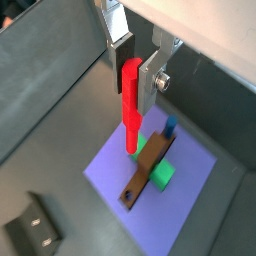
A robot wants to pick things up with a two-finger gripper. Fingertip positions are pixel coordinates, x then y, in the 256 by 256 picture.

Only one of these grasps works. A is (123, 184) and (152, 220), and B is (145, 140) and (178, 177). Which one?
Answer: B

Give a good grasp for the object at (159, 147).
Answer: [[138, 151], [172, 185]]

